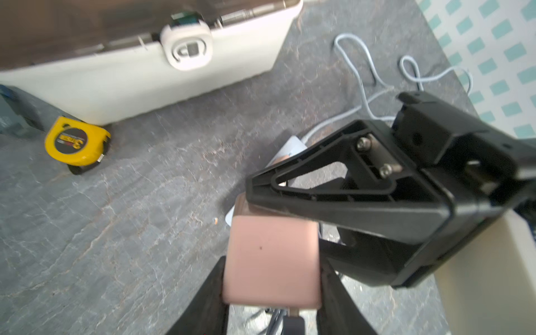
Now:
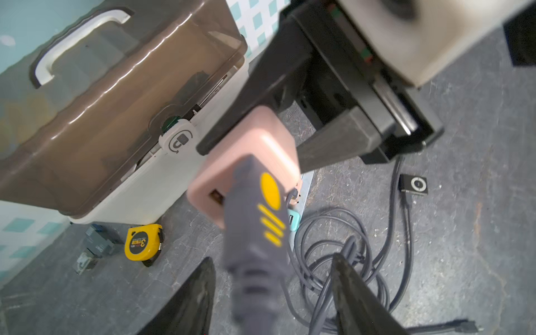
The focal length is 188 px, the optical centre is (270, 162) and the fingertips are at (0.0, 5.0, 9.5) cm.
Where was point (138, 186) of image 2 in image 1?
[101, 73]
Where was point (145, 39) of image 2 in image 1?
out of view
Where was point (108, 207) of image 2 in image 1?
[42, 77]
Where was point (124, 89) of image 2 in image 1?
out of view
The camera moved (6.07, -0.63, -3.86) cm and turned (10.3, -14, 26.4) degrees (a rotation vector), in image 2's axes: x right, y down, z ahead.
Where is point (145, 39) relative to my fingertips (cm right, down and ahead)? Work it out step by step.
Same point in image 1: out of view, so can't triangulate
Depth ≈ 20.6 cm
Right of the camera ≈ -13.9 cm
Down from the camera ≈ -12.7 cm
From the fingertips = (right, down, depth) − fingertips = (-13.9, -12.7, 20.6) − (0.0, 5.0, 9.5) = (-13.9, -17.7, 11.1) cm
Is that point where the fingertips would close? no
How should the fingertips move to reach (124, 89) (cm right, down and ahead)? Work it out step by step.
Same point in image 1: out of view, so can't triangulate
Depth ≈ 20.3 cm
Right of the camera ≈ -15.9 cm
Down from the camera ≈ -7.4 cm
From the fingertips = (right, down, depth) − fingertips = (-15.9, -7.4, 20.3) − (0.0, 5.0, 9.5) = (-15.9, -12.4, 10.8) cm
Is that point where the fingertips would close? no
